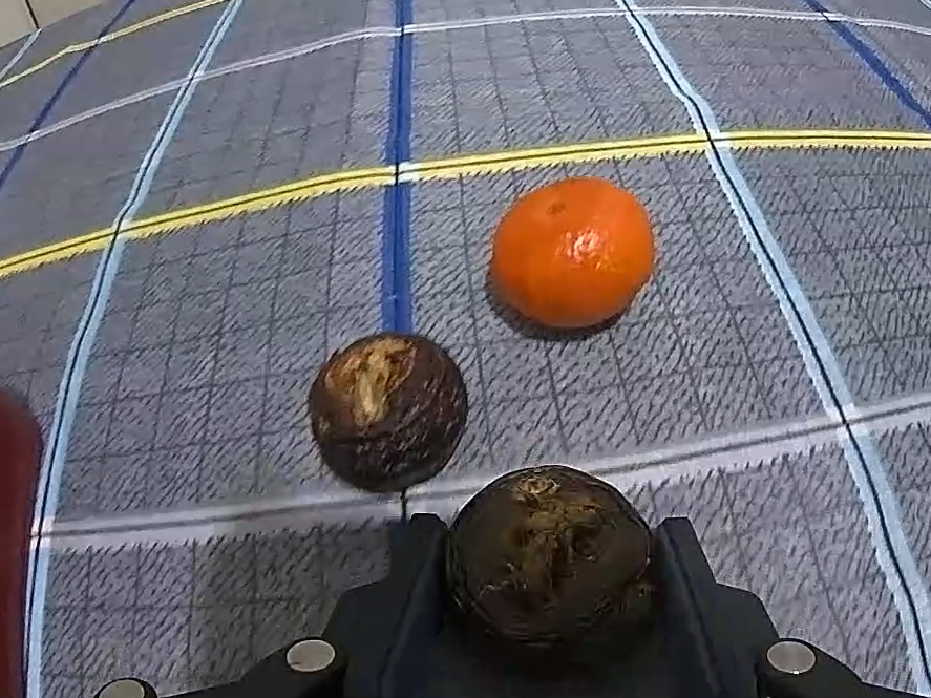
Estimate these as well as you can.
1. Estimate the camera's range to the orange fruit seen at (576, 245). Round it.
14 cm
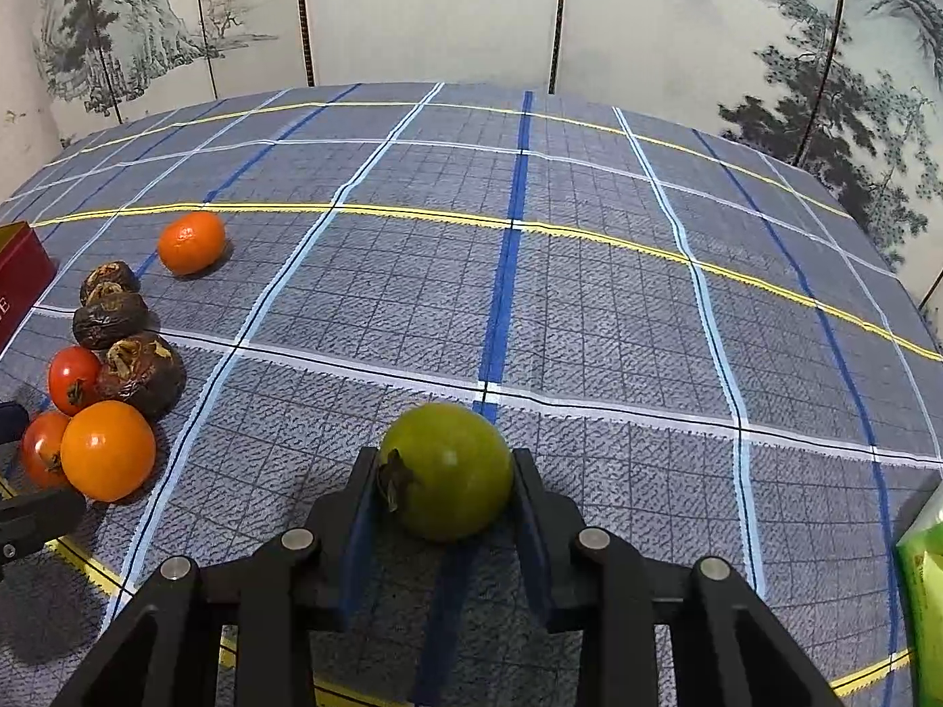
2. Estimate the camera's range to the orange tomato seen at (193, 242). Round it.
17 cm
